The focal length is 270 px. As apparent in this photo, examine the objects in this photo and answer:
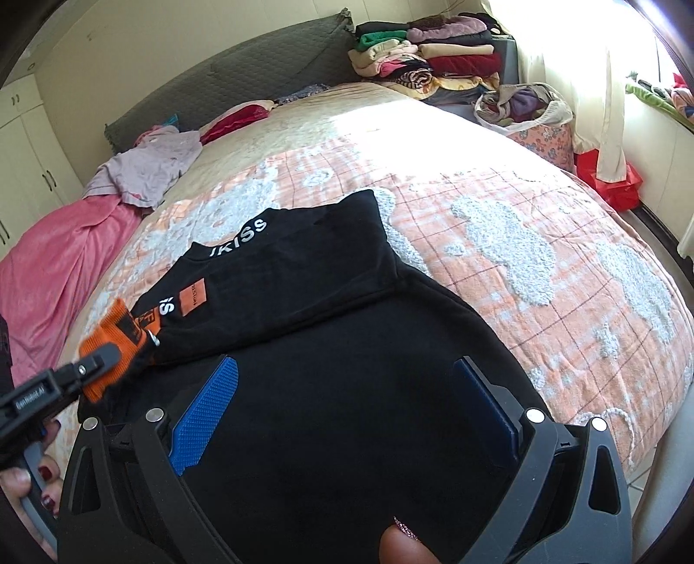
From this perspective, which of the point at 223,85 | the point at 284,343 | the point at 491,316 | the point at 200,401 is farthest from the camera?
the point at 223,85

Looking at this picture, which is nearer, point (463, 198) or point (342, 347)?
point (342, 347)

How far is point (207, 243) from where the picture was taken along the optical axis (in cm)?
40.5

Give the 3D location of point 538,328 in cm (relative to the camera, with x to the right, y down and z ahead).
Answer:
(16.0, 3.6, 17.6)

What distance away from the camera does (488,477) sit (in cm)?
11.9

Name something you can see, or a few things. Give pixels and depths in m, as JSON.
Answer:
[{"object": "grey headboard", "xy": [243, 74], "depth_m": 1.373}, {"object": "lilac garment", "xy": [148, 169], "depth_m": 0.776}]

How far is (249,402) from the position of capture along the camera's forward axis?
0.632 feet

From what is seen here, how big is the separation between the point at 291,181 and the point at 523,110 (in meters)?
1.280

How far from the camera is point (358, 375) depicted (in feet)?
0.621

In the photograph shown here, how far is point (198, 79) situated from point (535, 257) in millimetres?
2254

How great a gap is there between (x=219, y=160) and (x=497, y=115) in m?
1.321

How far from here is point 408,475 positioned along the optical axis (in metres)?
0.136

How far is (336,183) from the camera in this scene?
419mm

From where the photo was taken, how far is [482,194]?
309mm

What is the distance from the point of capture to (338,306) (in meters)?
0.234

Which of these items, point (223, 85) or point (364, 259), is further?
point (223, 85)

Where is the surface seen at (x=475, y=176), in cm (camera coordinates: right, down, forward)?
(19.5, -16.3, 34.2)

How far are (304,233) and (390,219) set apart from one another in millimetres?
107
